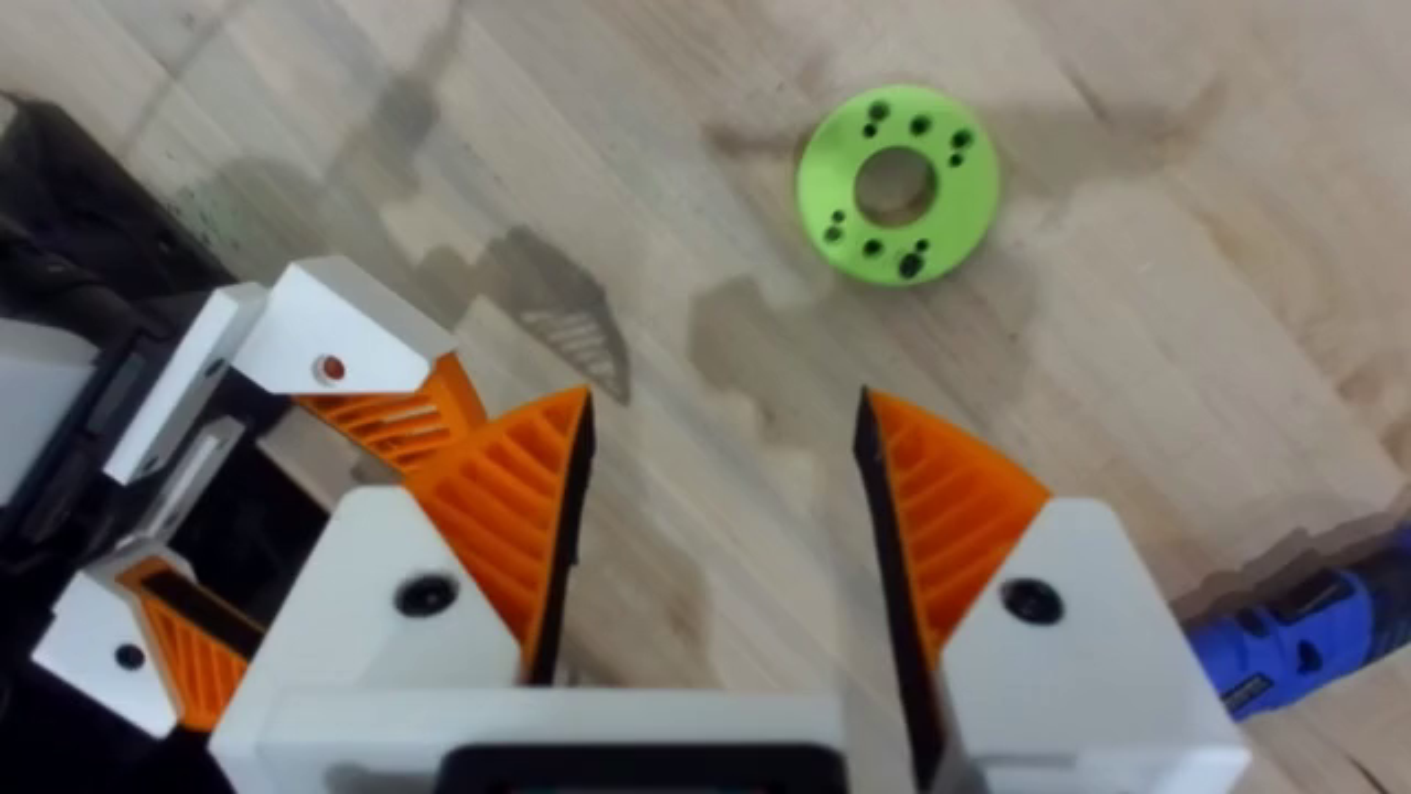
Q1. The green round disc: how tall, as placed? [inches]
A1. Its top is 0.8 inches up.

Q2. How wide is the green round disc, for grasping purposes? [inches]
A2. Close to 3.5 inches.

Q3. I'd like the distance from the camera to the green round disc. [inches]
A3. It's roughly 14.1 inches from the lens.

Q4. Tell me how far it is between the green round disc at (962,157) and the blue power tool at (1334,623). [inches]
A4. About 11.2 inches.

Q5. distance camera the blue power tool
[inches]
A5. 15.1 inches or so.

